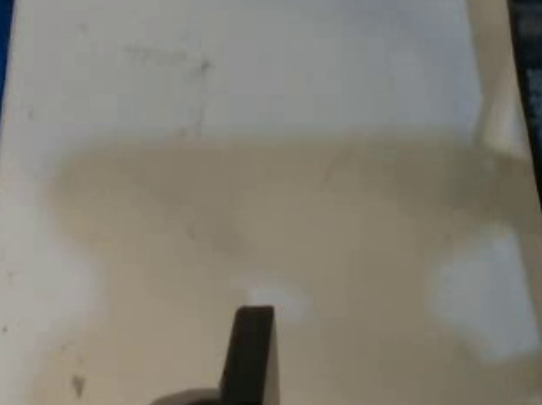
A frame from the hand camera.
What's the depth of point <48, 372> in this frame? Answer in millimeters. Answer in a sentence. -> The z-distance from the camera to point <48, 372> is 243 millimeters.
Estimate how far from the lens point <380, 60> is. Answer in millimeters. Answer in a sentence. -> Point <380, 60> sits 222 millimeters from the camera.
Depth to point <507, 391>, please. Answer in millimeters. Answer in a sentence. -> The distance from the camera to point <507, 391> is 224 millimeters.
